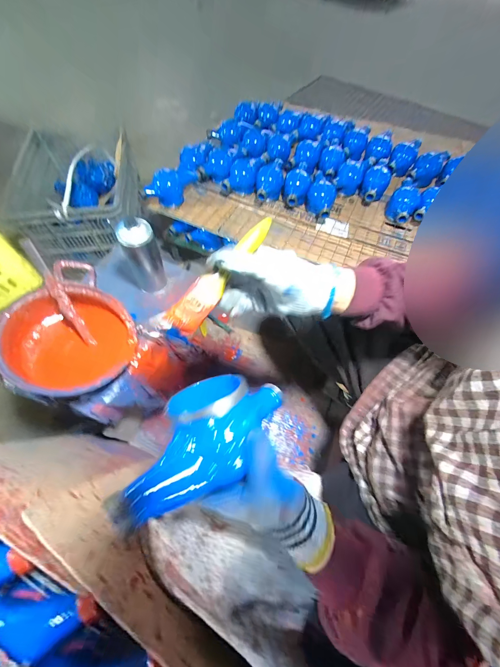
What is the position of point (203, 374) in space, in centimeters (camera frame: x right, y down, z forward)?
(-13.5, 12.2, 76.9)

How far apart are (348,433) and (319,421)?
30.0cm

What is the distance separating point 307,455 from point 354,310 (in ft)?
1.678

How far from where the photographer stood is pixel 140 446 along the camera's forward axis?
689 millimetres

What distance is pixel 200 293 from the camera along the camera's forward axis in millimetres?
316

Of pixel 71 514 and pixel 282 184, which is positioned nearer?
pixel 71 514

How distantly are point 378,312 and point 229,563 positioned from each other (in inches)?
13.01

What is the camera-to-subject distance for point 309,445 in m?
0.720

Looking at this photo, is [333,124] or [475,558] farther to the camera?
[333,124]

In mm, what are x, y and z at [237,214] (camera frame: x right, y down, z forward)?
(-41, -387, 864)

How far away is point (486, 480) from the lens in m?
0.214

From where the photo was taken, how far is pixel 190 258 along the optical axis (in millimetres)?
1014

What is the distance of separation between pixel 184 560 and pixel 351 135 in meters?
1.297

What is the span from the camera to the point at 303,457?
70.5 cm

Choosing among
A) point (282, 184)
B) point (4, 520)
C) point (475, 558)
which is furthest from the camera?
point (282, 184)

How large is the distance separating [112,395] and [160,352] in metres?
0.120

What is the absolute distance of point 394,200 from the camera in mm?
871

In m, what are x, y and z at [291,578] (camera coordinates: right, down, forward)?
(0.044, 0.265, 0.280)

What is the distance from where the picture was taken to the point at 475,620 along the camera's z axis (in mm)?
195

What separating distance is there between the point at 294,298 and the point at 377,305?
109 mm

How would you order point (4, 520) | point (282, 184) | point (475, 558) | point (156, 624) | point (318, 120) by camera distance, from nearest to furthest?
point (475, 558) < point (156, 624) < point (4, 520) < point (282, 184) < point (318, 120)

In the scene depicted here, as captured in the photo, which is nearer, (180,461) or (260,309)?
(180,461)

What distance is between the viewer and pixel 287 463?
27.43 inches
